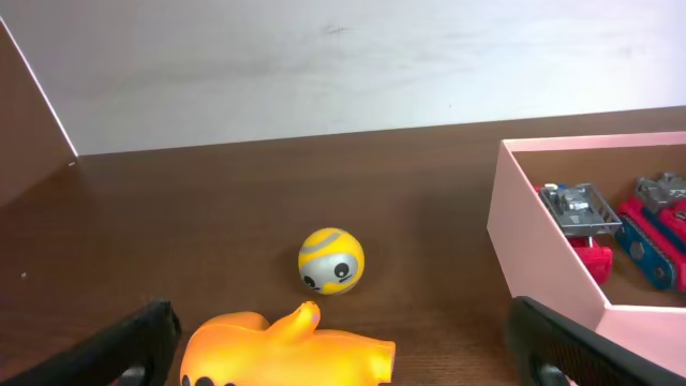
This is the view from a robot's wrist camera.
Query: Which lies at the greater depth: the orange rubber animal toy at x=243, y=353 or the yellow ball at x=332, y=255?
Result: yellow ball
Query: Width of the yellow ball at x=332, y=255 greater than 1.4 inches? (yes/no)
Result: Yes.
